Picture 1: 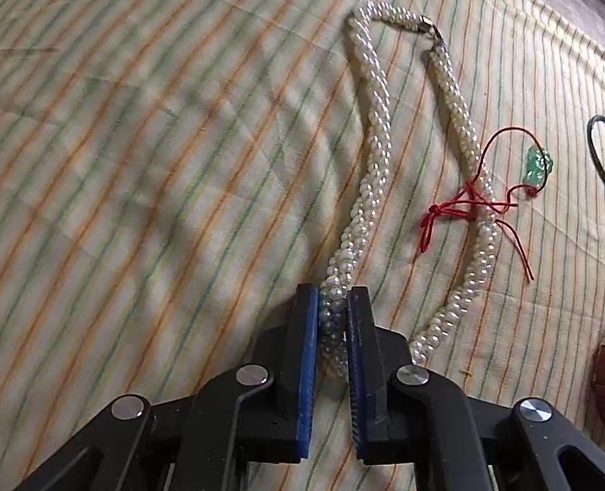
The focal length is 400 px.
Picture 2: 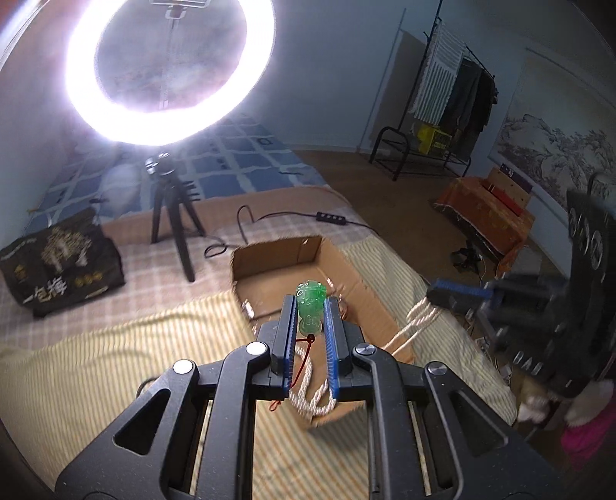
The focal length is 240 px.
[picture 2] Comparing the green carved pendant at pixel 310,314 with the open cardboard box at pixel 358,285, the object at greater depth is the open cardboard box.
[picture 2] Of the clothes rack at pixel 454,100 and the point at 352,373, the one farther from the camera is the clothes rack at pixel 454,100.
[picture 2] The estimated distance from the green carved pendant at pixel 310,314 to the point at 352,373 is 5 cm.
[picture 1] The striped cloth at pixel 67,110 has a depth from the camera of 12 cm.
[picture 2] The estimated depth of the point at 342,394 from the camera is 6 cm.
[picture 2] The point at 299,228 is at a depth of 51 cm.
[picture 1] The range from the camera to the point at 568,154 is 19 cm.
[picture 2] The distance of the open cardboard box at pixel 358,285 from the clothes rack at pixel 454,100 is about 225 cm.
